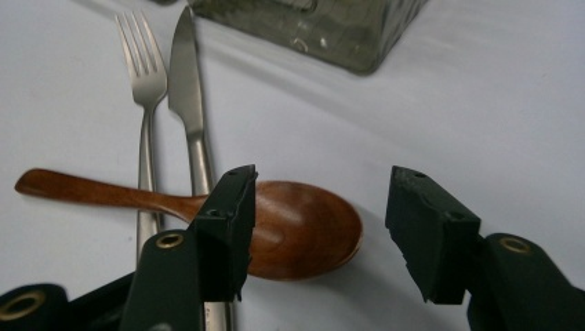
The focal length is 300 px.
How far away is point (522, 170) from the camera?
0.448 feet

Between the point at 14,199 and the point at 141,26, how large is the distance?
14.4 cm

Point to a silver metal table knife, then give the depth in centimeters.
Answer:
[186, 97], 18.1 centimeters

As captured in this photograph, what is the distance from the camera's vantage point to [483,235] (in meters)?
0.127

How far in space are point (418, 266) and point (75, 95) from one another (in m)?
0.227

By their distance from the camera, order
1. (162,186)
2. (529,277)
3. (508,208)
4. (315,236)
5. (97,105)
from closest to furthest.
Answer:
(529,277) → (315,236) → (508,208) → (162,186) → (97,105)

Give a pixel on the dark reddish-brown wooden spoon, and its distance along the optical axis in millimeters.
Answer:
[290, 228], 111 millimeters

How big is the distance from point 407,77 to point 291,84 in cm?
6.6

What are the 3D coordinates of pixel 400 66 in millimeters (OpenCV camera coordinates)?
(63, -58, 174)

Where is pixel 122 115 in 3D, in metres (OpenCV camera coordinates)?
(-0.105, -0.031, 0.184)

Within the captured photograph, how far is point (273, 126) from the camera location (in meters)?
0.166

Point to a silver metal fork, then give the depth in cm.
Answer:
[144,90], 19.1 cm

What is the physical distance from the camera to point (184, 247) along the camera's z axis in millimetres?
64

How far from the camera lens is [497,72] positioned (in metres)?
0.164

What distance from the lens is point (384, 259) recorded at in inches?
4.96

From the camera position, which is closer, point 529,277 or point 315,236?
point 529,277

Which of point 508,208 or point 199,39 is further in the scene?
point 199,39

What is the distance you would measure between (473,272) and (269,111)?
0.423 feet

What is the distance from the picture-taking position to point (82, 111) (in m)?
0.191

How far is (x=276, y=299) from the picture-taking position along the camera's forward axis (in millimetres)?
124
